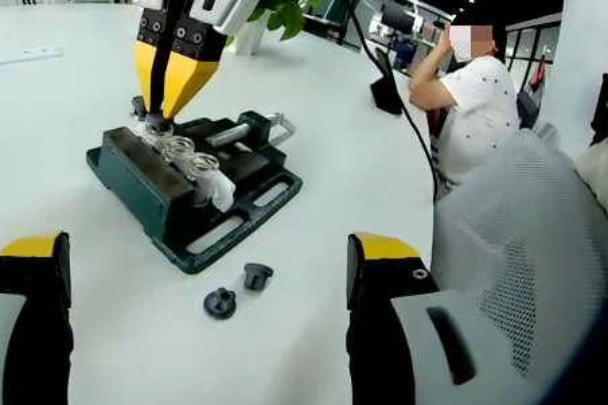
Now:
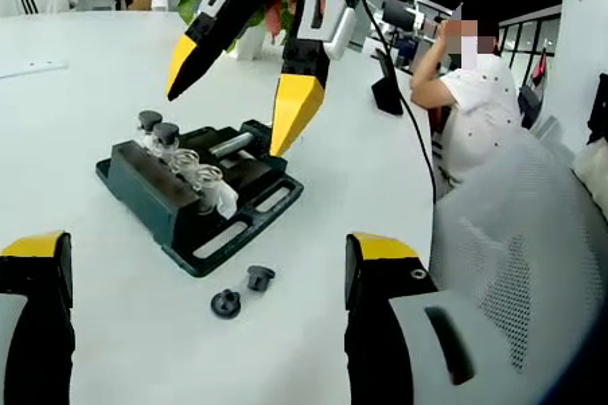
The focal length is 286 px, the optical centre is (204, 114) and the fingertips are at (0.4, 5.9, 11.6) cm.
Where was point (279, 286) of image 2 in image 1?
[276, 285]
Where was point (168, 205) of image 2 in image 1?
[161, 195]
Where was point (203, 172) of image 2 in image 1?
[199, 161]
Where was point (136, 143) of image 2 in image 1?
[129, 130]
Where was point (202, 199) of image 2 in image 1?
[197, 190]
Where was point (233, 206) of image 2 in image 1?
[229, 199]
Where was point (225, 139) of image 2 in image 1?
[222, 129]
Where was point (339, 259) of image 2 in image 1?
[340, 258]
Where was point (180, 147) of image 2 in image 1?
[175, 134]
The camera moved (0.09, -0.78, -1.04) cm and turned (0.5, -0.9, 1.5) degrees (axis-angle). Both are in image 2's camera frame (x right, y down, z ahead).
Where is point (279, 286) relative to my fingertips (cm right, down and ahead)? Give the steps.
Match in image 1: (276, 285)
Lens distortion: too large to triangulate
Depth ≈ 16.6 cm
Right of the camera ≈ 5.1 cm
Down from the camera ≈ 11.8 cm
From the fingertips = (right, down, depth) - fingertips = (5.1, 11.8, 16.6) - (0.4, 5.9, 11.6) = (4.7, 5.9, 5.0) cm
Would the fingertips close on that exact spot? no
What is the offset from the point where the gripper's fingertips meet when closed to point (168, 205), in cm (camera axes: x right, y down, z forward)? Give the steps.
Match in image 1: (161, 195)
Lens distortion: small
With the camera's turn undone = (161, 195) rotated by (-0.5, 0.9, -1.5) degrees = (168, 199)
Parallax in y = 199 - 205 = -6 px, too small to triangulate
Depth ≈ 16.9 cm
Right of the camera ≈ -2.2 cm
Down from the camera ≈ 5.6 cm
From the fingertips = (right, down, depth) - fingertips = (-2.2, 5.6, 16.9) - (0.4, 5.9, 11.6) = (-2.6, -0.3, 5.3) cm
Would the fingertips close on that exact spot? no
